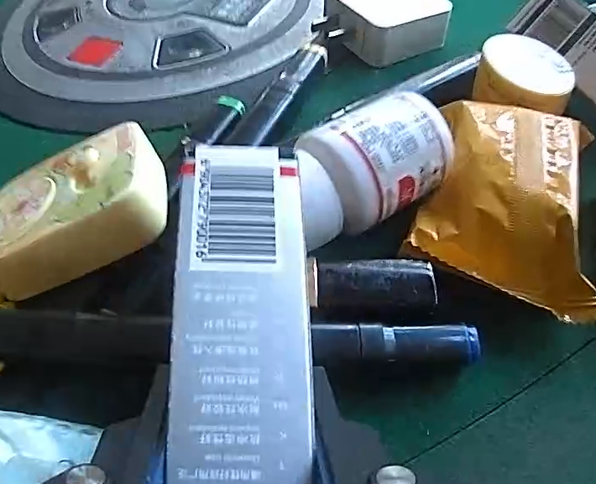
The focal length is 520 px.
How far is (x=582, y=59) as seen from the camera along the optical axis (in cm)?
18.2

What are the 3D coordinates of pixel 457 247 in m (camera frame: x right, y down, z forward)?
(0.046, 0.002, 0.146)

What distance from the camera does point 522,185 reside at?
0.481ft

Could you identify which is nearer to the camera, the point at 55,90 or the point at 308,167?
the point at 308,167

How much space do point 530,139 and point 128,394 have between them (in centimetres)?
14.8

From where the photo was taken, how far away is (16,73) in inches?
8.61

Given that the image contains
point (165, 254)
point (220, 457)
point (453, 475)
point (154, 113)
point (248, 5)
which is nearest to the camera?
point (220, 457)

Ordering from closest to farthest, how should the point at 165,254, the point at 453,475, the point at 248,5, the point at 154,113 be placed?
the point at 453,475
the point at 165,254
the point at 154,113
the point at 248,5

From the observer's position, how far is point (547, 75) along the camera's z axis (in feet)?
0.571

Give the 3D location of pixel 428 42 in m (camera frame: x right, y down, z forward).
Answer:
(0.062, -0.092, 0.224)

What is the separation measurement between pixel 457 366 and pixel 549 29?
154 mm

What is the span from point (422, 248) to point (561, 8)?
142 mm

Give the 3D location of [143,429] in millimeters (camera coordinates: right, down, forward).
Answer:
(-27, 33, 85)

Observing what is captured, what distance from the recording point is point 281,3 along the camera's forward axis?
0.818 ft

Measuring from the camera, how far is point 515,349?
0.146 m

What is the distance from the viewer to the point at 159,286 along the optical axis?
0.460 feet

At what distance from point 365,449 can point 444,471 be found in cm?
5.3

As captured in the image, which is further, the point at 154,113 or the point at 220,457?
the point at 154,113

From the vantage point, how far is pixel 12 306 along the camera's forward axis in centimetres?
13.9

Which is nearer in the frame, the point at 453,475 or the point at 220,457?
the point at 220,457

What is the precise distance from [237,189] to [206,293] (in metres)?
0.024

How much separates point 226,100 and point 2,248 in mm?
98

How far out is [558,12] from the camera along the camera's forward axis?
0.631 feet
